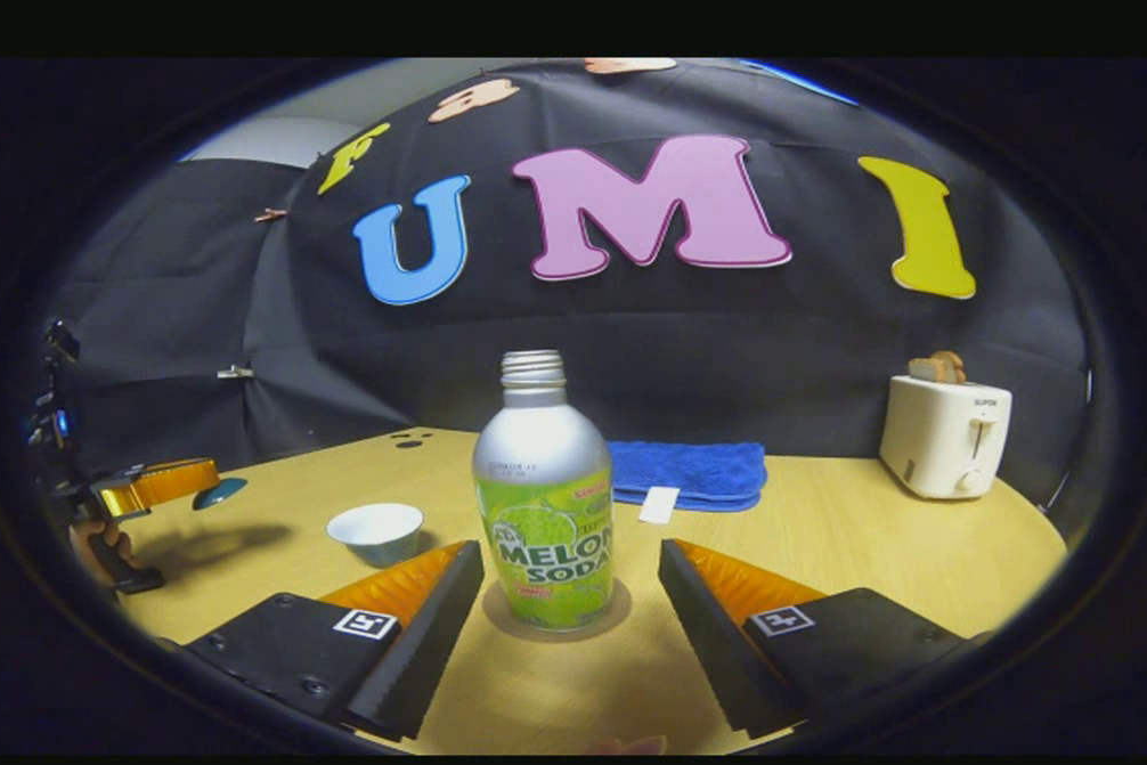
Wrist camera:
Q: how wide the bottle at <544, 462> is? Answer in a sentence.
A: In reality, the bottle at <544, 462> is 5.7 cm wide.
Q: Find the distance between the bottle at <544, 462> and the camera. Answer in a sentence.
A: The bottle at <544, 462> lies at roughly 13.1 cm from the camera.
